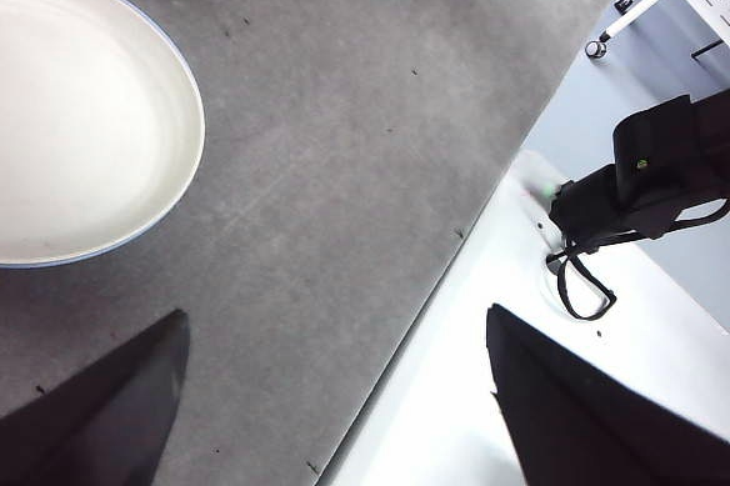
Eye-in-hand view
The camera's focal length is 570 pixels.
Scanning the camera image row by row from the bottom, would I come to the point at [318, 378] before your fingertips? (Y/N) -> Y.
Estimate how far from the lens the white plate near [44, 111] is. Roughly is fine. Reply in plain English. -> 13 inches from the camera.
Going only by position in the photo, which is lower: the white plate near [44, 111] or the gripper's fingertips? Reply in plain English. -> The gripper's fingertips are lower in the photo.
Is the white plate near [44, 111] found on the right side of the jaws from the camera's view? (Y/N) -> N
